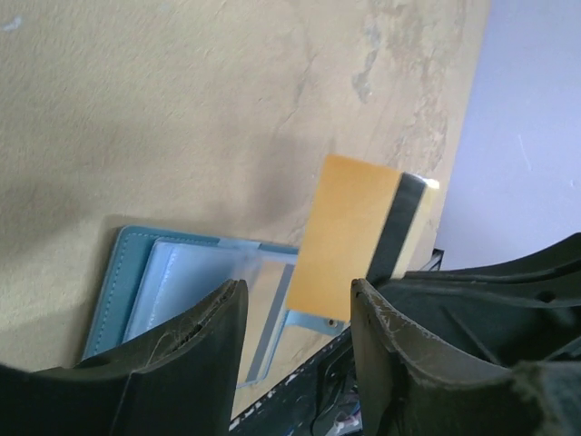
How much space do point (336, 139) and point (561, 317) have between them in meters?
0.186

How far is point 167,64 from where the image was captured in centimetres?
16.9

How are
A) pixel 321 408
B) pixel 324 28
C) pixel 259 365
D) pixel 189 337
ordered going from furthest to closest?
1. pixel 321 408
2. pixel 259 365
3. pixel 324 28
4. pixel 189 337

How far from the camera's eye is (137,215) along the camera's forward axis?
17.8cm

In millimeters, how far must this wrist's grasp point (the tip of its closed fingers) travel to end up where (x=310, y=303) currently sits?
53

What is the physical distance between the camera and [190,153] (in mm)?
191

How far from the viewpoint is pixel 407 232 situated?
18.2 centimetres

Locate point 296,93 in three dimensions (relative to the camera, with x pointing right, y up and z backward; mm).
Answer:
(4, 77, -243)

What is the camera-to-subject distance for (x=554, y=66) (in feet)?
1.698

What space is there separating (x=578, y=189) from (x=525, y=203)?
0.235 feet

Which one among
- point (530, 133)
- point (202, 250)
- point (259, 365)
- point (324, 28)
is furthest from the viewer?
point (530, 133)

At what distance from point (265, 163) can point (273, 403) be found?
20.8 cm

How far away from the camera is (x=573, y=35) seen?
1.638 feet

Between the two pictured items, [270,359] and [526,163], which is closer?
[270,359]

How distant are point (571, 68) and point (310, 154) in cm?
46.7

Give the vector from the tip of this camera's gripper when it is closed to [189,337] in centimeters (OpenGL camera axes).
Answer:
(-2.5, 0.0, 6.0)

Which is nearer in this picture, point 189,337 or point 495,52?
point 189,337

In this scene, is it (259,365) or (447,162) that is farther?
(447,162)

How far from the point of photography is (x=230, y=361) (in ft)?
0.378

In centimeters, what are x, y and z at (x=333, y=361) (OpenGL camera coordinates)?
(4.4, -14.5, -38.9)

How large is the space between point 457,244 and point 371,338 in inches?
24.18

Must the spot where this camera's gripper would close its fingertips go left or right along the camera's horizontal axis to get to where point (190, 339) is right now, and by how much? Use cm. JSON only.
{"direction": "left", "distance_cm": 2.5}

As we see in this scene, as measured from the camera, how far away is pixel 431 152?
0.495m

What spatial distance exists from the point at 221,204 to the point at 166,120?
57 mm

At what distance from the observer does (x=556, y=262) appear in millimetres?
191

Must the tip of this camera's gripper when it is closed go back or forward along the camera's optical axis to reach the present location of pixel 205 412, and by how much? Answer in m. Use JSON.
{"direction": "back", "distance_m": 0.058}

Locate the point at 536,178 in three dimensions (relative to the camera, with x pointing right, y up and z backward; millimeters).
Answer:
(366, 59, -552)
